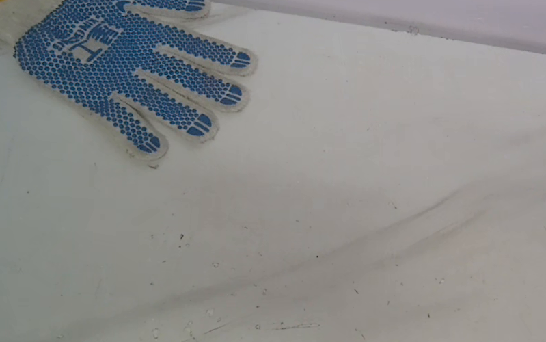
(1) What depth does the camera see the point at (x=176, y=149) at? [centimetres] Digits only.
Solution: 36.2
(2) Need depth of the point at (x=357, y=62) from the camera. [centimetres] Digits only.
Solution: 40.9
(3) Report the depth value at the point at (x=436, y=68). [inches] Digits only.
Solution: 16.0
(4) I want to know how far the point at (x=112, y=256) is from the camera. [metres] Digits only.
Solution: 0.318
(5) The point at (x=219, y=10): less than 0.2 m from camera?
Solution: nope
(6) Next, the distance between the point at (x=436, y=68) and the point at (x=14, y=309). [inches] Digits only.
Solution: 14.1
